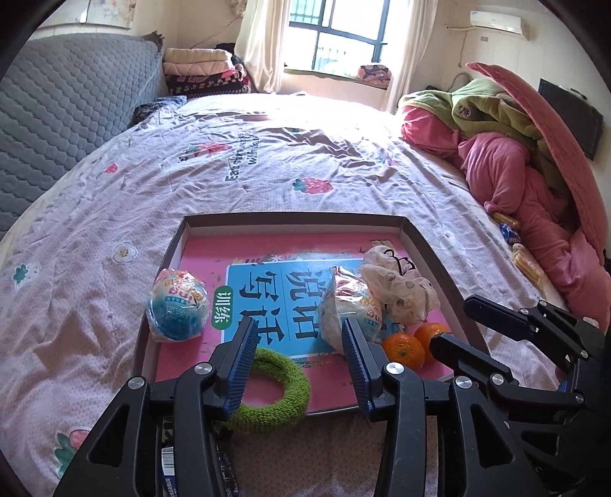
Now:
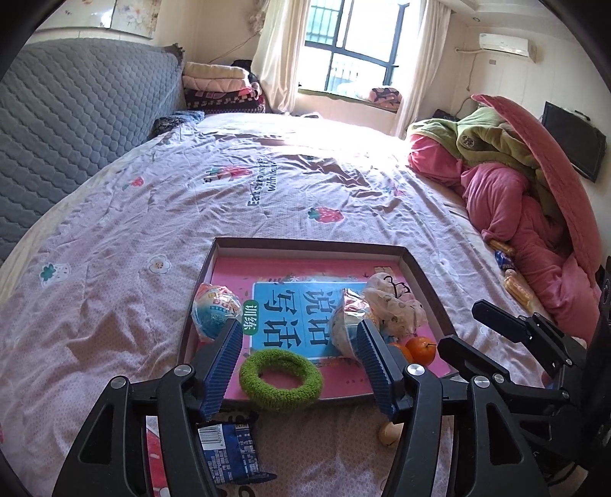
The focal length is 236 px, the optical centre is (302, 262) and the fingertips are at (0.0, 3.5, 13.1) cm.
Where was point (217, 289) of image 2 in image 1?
[175, 275]
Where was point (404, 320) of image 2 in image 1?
[412, 303]
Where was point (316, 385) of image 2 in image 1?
[300, 399]
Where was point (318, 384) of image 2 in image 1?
[303, 397]
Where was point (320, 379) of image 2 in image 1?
[306, 389]
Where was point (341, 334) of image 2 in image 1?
[332, 325]
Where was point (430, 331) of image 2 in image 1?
[443, 317]
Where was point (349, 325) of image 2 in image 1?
[342, 313]
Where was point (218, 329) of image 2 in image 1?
[176, 325]
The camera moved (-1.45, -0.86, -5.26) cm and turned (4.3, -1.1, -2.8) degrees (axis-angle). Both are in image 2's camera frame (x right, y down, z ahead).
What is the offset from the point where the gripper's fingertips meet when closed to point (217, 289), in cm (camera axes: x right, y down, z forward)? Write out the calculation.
Match in image 1: (175, 275)
Lens distortion: too large to triangulate
Estimated depth ~ 22.4 cm
Right of the camera ~ -8.5 cm
Down from the camera ~ 2.7 cm
Offset = (right, down, depth) - fingertips = (-8.5, 2.7, 22.4) - (0.0, 3.5, 13.1) = (-8.5, -0.8, 9.3) cm
Between the fingers? no
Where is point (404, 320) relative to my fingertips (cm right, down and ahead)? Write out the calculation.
Match in image 1: (412, 303)
Lens distortion: too large to triangulate
Estimated depth ~ 21.9 cm
Right of the camera ~ 10.4 cm
Down from the camera ~ 5.9 cm
Offset = (right, down, depth) - fingertips = (10.4, 5.9, 21.9) - (0.0, 3.5, 13.1) = (10.4, 2.4, 8.8) cm
Between the fingers? no
